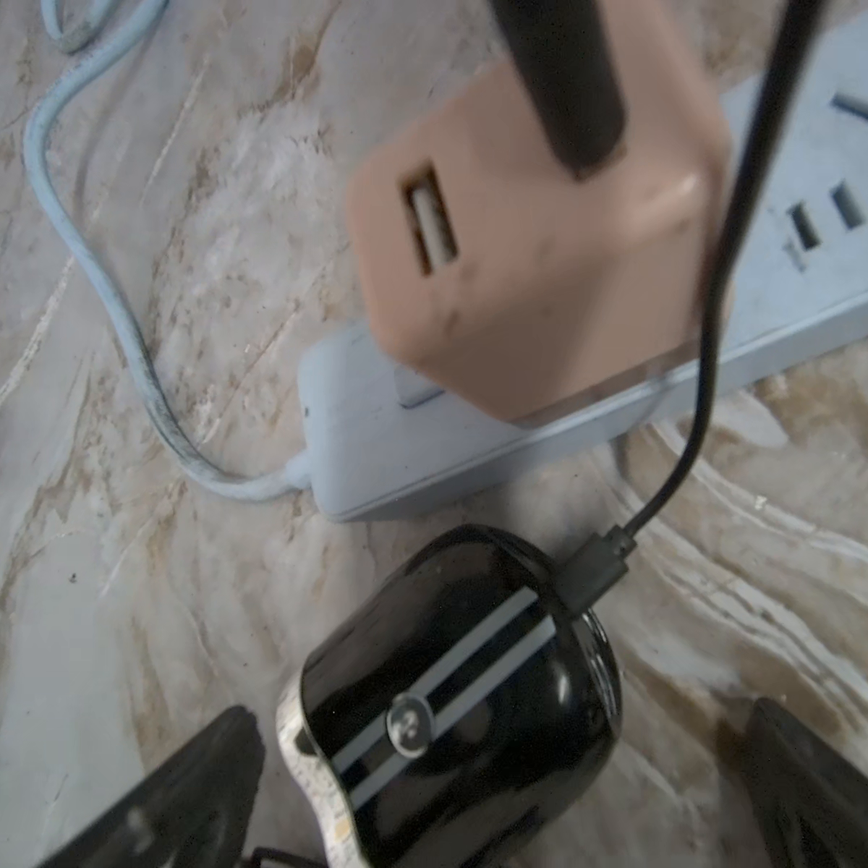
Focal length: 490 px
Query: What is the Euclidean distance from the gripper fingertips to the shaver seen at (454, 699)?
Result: 1.5 centimeters
